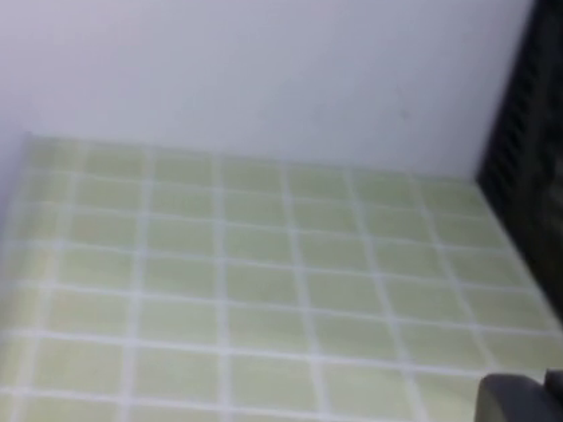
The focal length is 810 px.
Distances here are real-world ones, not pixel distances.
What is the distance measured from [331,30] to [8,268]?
0.27m

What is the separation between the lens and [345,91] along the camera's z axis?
592 mm

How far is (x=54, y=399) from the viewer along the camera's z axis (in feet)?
1.24

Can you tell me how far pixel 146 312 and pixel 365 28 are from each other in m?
0.26

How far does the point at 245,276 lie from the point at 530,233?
19.3 centimetres

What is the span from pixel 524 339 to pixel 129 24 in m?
0.32

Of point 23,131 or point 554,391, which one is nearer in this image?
point 554,391

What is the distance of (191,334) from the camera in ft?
1.42

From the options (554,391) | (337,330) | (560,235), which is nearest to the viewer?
(554,391)

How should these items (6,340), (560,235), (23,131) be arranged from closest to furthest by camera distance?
(6,340), (560,235), (23,131)

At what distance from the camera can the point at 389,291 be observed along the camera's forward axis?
0.49 metres

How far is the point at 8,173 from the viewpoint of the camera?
0.60 metres

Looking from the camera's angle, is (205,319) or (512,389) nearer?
(512,389)

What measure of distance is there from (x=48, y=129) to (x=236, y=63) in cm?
14.5

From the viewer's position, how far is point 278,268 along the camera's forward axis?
0.50m

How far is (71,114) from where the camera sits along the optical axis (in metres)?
0.58

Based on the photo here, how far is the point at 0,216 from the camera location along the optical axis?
24.50 inches

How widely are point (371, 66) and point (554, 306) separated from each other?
0.20 metres

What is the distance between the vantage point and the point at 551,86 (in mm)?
532

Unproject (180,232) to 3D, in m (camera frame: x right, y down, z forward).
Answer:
(-0.064, 0.014, 0.517)

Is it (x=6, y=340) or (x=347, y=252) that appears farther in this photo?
(x=347, y=252)

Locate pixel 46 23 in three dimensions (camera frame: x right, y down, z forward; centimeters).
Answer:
(-15.8, -12.6, 54.4)

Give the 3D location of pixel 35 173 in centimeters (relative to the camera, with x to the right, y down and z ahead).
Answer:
(-16.8, -2.6, 55.0)
